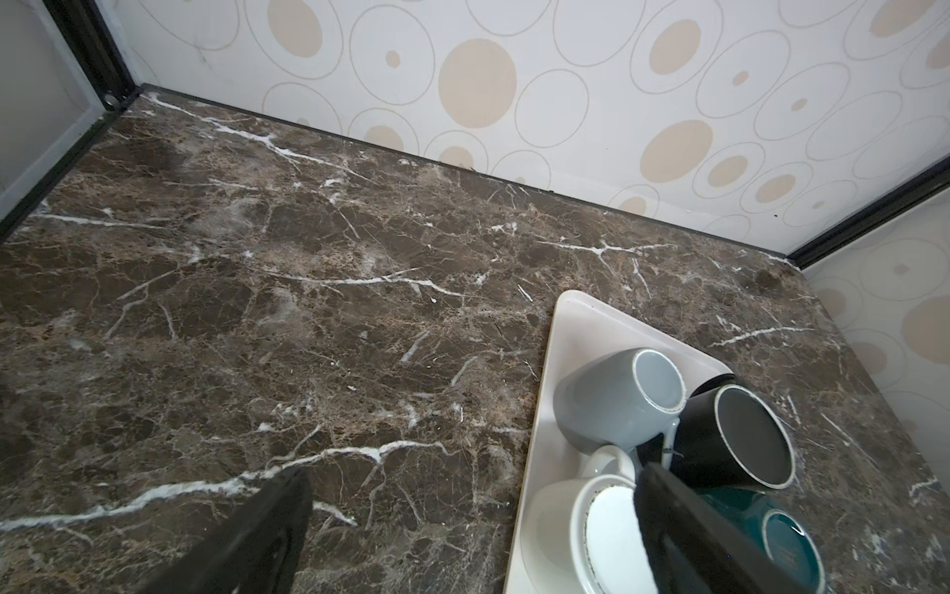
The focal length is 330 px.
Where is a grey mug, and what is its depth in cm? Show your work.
Position in the image: (616, 396)
Opposite edges: (553, 400), (687, 400)
Size in pixels = 687 − 553 = 134 px
True size ≈ 11.5 cm
Depth = focal length × true size / size in pixels = 330 × 11.5 / 134 = 28.3 cm
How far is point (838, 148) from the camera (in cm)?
53.1
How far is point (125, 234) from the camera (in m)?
0.30
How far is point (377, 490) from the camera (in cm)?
26.5
